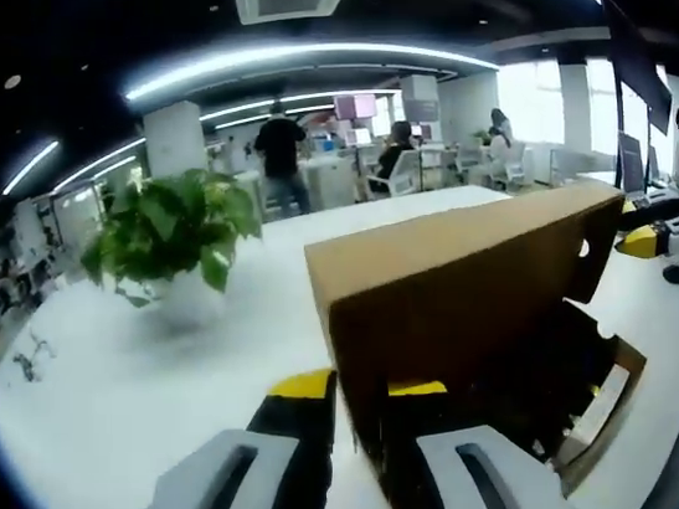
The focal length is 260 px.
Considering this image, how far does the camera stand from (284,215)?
2879 millimetres

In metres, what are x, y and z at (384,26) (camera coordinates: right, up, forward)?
(0.615, 3.567, 2.906)

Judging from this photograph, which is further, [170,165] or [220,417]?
[170,165]

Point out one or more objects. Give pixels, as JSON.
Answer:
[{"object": "shoe box", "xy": [574, 385]}, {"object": "counter", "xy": [113, 391]}, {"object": "potted plant", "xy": [175, 224]}]

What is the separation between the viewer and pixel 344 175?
3.05 meters

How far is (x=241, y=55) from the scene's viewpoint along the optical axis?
115.23 inches

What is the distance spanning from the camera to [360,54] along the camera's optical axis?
394.8 cm

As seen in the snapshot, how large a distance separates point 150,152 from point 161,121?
66.9 centimetres

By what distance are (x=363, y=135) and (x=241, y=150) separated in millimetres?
3051

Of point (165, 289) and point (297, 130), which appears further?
point (297, 130)

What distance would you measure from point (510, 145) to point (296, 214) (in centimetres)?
308.1

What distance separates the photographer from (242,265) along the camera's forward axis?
0.69 metres

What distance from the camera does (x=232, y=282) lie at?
606 mm

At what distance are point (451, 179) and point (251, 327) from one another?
13.624 feet

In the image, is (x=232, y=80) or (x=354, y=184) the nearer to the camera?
(x=354, y=184)

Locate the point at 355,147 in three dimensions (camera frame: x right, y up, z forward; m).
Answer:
(0.201, 1.439, 3.311)

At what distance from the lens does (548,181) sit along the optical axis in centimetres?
358.0

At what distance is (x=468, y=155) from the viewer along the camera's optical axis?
3.44 metres
